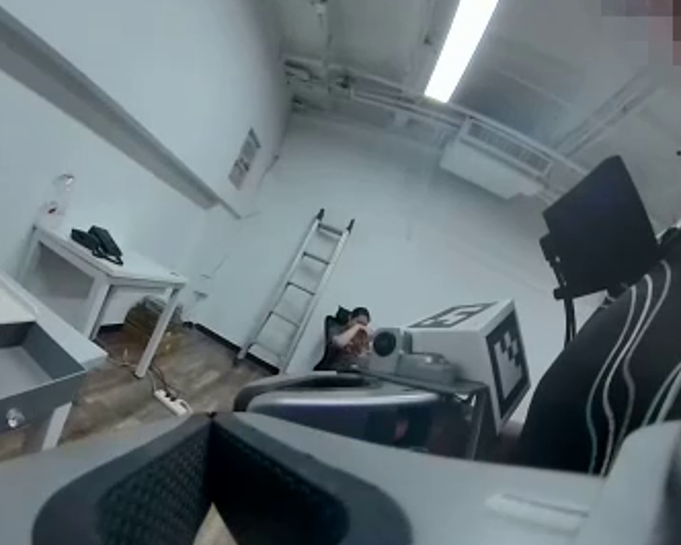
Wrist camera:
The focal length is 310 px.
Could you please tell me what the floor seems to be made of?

Wood or wood-look planks

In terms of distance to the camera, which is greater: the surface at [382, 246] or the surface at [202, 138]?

surface at [382, 246]

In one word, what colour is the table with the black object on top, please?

White

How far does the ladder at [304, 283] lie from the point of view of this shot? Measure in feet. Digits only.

11.4

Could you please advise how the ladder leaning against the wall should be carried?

Hold it firmly by its side rails with both hands and keep it clear of people and walls.

